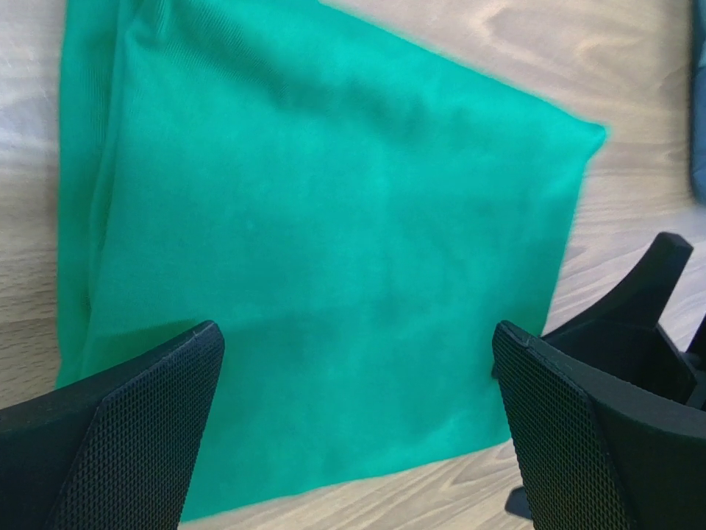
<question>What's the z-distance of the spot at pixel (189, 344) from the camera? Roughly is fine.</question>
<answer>125 millimetres</answer>
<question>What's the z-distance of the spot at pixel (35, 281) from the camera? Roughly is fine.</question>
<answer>162 millimetres</answer>
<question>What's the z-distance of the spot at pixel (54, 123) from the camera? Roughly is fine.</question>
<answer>161 millimetres</answer>
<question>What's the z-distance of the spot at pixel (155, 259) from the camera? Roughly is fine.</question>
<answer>176 millimetres</answer>
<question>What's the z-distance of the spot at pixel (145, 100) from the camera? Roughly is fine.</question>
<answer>167 millimetres</answer>
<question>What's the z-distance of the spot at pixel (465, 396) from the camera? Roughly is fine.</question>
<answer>281 millimetres</answer>
